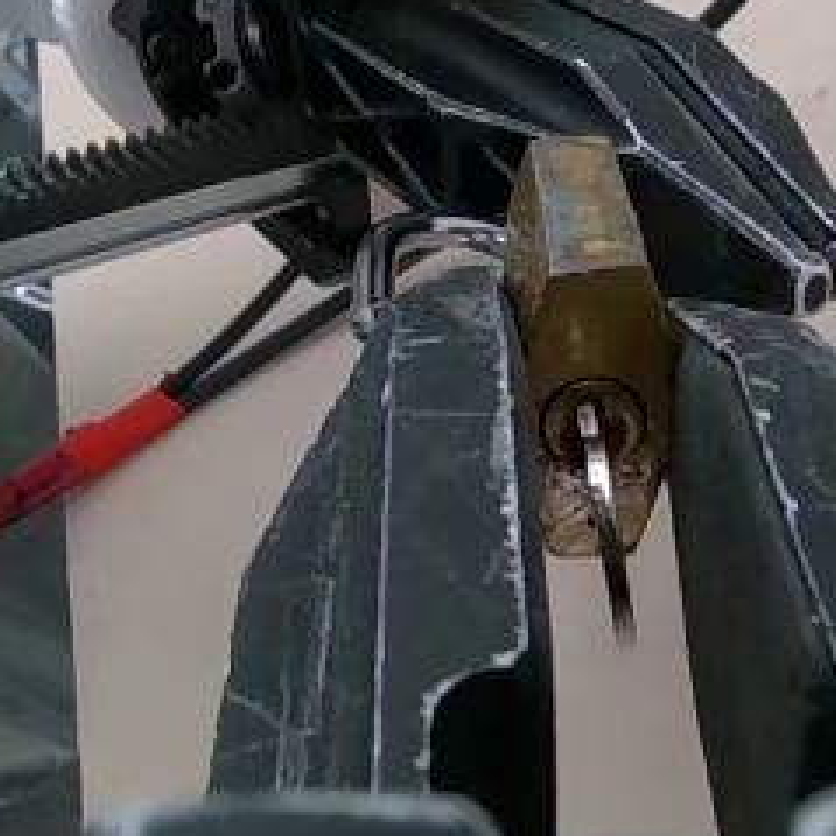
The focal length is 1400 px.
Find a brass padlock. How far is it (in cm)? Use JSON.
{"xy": [589, 344], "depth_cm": 9.3}
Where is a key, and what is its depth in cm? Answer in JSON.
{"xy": [603, 470], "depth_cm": 9.7}
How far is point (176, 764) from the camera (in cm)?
27.8
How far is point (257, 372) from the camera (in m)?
0.355
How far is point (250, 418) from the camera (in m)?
0.344
